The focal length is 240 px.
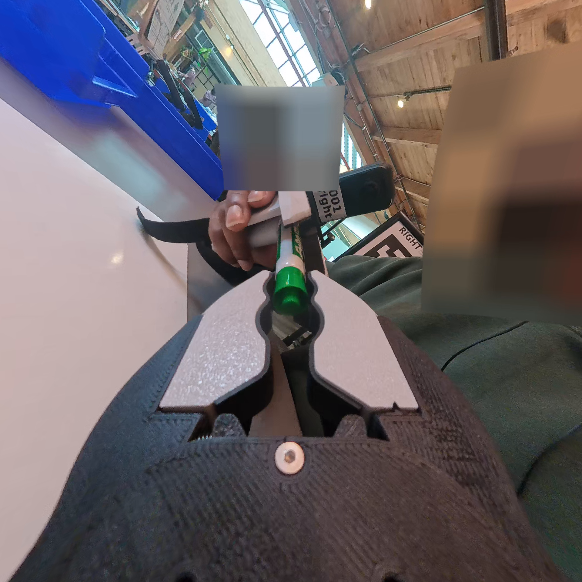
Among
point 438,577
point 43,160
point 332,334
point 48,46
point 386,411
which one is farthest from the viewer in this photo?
point 48,46

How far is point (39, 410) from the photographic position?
10.2cm

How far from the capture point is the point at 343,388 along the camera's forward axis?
68 mm

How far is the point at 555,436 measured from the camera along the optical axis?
17.4cm

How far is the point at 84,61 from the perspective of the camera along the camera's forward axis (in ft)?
0.882

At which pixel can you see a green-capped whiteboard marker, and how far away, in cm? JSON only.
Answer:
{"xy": [291, 252], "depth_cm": 14.6}

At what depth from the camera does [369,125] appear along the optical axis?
15.678 feet

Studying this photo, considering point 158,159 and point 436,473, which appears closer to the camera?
point 436,473

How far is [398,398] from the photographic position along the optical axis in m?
0.066

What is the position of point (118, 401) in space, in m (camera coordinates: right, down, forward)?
(-0.045, 0.029, 0.064)

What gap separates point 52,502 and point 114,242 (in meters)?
0.181

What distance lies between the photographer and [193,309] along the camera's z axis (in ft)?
0.796

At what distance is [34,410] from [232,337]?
92mm

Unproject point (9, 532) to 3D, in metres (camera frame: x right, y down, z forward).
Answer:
(-0.089, 0.077, 0.077)

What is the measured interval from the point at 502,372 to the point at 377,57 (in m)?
4.853

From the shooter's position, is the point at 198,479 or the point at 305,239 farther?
the point at 305,239

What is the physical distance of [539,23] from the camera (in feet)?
6.613

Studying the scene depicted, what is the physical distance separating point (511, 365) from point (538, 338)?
3.6 cm
